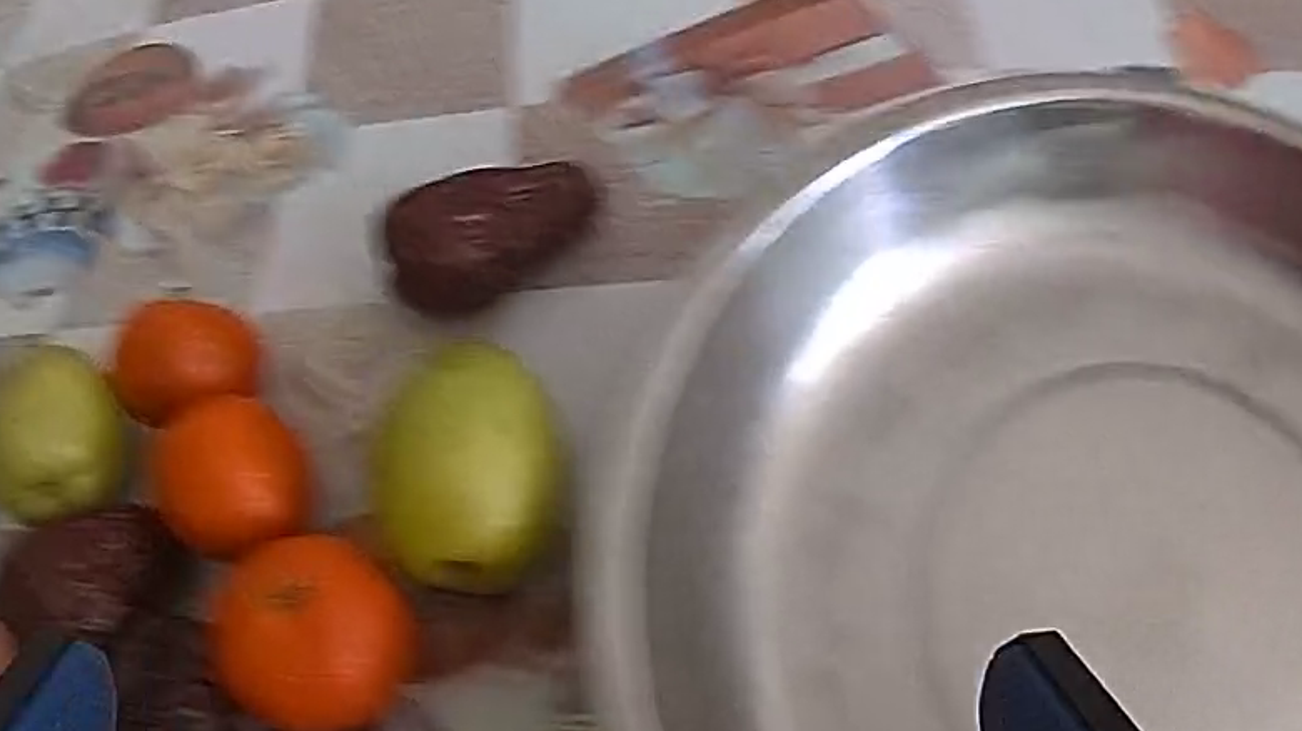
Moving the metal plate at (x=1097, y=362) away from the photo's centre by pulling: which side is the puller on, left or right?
right
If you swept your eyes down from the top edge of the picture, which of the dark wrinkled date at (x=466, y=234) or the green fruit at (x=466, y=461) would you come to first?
the dark wrinkled date
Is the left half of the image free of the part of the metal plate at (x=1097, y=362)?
yes
